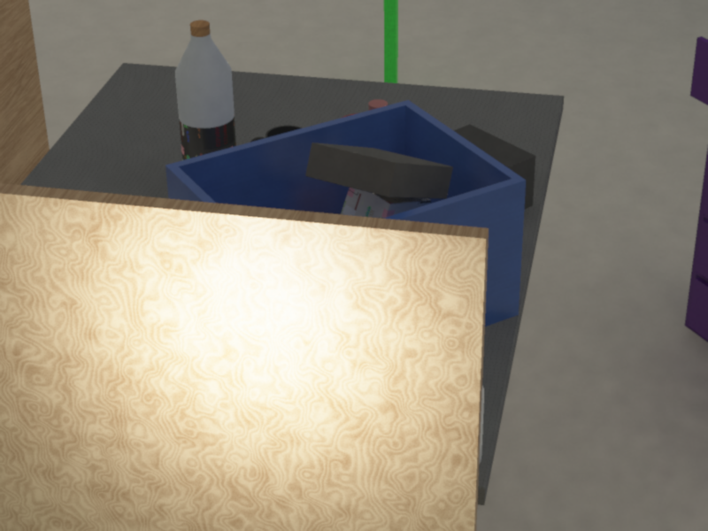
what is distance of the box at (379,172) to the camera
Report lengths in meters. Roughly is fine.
1.9
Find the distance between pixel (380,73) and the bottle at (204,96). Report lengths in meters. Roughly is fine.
2.2
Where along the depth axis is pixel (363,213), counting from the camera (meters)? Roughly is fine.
2.0
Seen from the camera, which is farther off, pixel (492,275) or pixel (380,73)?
pixel (380,73)
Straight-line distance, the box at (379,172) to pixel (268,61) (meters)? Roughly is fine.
2.7
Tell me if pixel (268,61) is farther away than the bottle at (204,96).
Yes
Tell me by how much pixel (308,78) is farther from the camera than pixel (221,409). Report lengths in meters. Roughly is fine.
1.3
